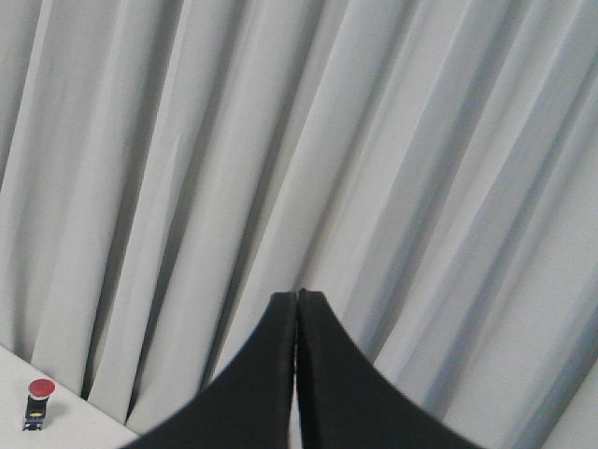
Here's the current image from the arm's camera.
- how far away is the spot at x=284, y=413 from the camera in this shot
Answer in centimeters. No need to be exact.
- 6 centimeters
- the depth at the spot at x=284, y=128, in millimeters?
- 686 millimeters
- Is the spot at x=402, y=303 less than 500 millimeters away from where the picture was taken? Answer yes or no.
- no
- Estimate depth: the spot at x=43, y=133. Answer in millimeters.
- 801 millimeters
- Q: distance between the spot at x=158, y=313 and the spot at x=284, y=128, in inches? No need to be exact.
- 16 inches
